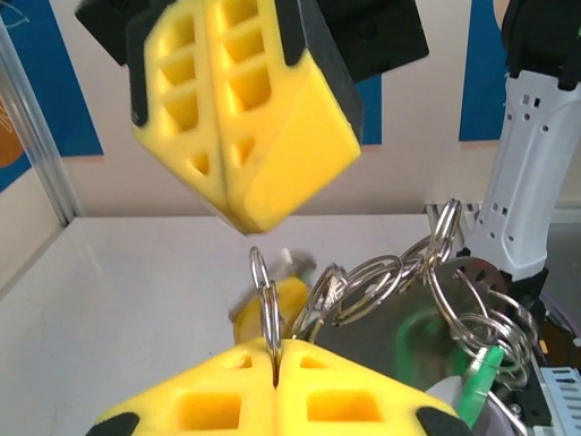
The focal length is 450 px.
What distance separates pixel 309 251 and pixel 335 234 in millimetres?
60

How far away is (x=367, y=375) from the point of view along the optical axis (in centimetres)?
7.6

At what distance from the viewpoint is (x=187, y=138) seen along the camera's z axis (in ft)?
0.348

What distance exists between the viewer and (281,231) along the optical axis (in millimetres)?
798

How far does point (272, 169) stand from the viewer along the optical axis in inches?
3.85

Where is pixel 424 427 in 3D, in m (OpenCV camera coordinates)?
(0.018, 0.028, 0.061)

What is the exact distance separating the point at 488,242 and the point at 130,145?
0.649 m

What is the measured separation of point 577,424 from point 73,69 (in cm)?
87.0

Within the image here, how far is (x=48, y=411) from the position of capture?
545 mm

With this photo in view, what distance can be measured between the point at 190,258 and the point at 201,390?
0.708 meters

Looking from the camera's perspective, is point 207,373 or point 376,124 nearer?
point 207,373

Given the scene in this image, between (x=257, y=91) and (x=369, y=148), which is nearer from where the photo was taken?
(x=257, y=91)

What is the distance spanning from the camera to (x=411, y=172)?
78.0 centimetres

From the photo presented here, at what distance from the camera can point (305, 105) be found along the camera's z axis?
0.097m

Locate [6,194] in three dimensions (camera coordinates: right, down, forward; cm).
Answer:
(-51.6, -4.3, 78.0)

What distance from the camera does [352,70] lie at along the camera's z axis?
156 mm

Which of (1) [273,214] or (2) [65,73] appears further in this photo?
(2) [65,73]
